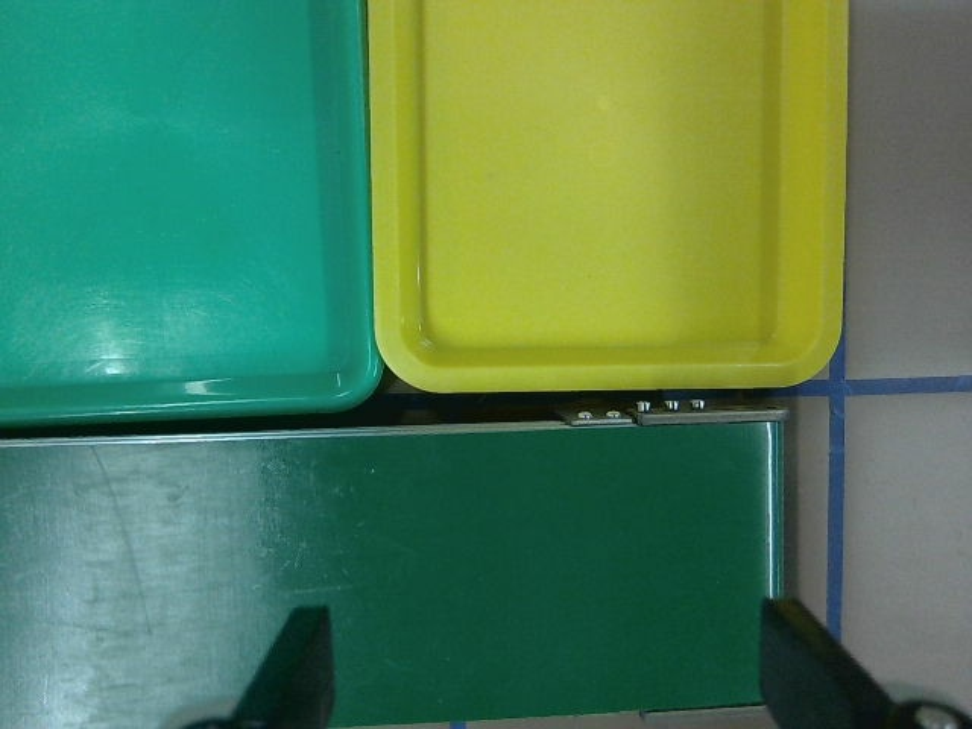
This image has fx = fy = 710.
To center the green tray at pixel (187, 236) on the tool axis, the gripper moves 18.5 cm to the left and 10.4 cm up.
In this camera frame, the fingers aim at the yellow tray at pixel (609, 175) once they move up.
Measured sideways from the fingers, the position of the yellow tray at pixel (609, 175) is 5.8 cm to the right.
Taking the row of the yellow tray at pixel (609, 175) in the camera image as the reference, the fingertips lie below it.
